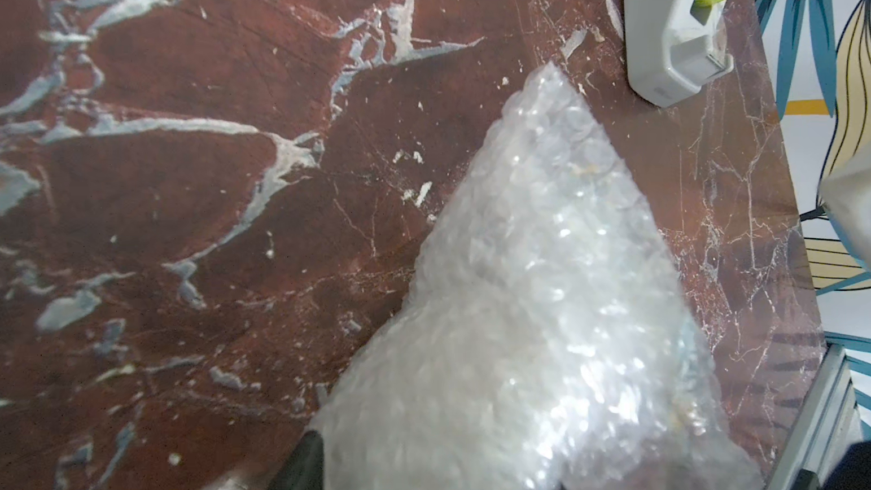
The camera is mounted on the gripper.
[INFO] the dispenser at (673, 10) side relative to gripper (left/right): right
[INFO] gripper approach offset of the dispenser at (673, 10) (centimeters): 21
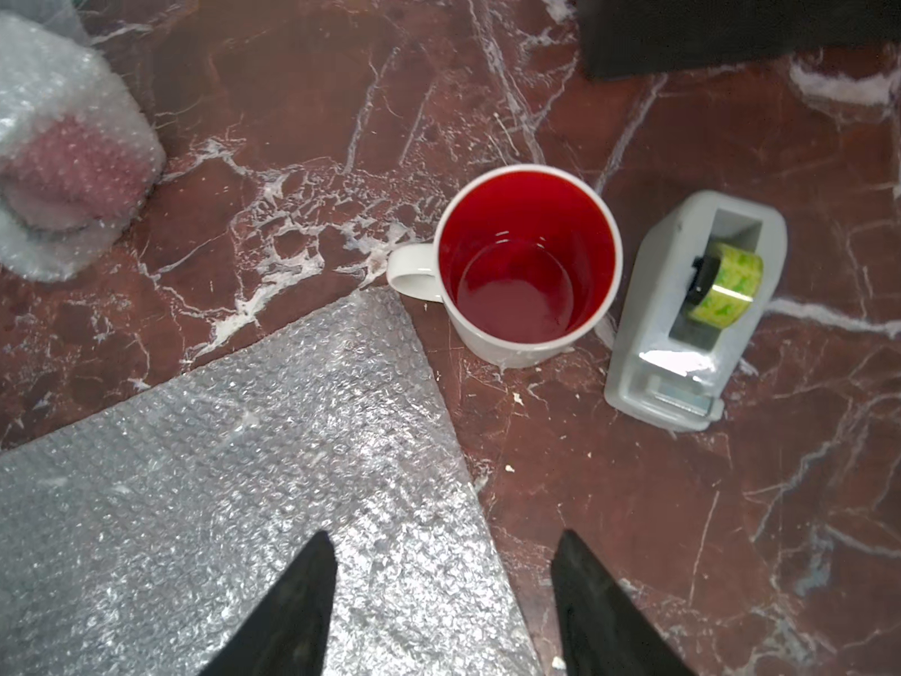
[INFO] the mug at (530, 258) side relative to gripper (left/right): right
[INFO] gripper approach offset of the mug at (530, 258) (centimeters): 18
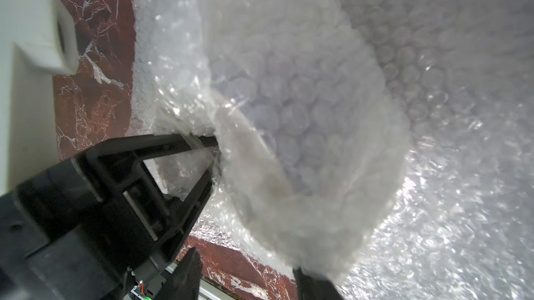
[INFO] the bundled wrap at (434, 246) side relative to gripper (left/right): right
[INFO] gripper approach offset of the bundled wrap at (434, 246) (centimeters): 4
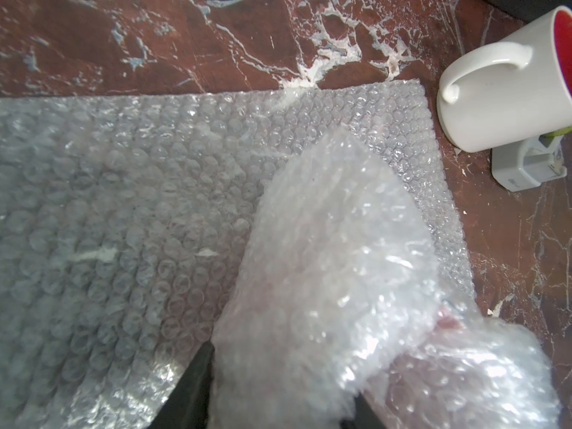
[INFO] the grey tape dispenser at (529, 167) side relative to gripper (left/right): right
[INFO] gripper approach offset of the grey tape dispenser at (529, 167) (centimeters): 18
